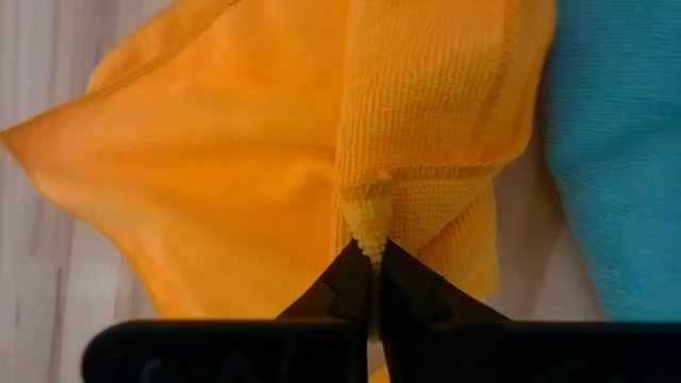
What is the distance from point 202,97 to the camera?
18.6 centimetres

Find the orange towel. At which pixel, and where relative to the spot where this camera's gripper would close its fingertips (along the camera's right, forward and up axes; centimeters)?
[245, 182], offset (-6.2, 7.3, 2.6)

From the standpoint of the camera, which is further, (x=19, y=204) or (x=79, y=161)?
(x=19, y=204)

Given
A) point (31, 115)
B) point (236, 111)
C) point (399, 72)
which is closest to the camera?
point (399, 72)

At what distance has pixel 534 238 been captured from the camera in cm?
14.8

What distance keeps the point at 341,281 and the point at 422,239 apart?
0.149 ft

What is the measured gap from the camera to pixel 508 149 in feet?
0.402

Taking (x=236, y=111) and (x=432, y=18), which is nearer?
(x=432, y=18)

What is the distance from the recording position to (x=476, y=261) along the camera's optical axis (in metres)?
0.125

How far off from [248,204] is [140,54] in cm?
11.0

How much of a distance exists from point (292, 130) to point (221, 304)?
10.4 cm

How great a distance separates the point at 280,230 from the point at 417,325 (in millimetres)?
126

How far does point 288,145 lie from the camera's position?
0.566ft

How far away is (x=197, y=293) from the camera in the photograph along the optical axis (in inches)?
7.64

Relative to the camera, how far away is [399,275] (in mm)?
77

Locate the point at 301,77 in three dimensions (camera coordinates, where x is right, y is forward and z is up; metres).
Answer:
(-0.021, 0.170, 0.058)

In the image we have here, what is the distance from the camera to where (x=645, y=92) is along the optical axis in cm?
12.0

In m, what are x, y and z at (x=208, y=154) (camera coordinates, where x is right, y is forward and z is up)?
(-0.073, 0.186, 0.022)
